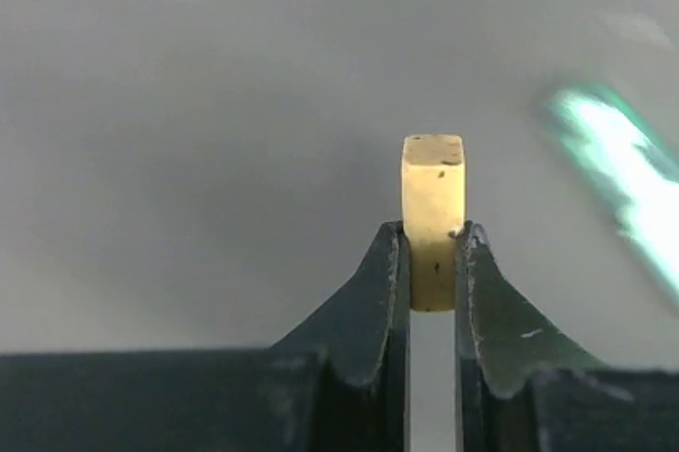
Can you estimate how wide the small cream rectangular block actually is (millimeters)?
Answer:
12
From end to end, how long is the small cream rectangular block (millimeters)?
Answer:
38
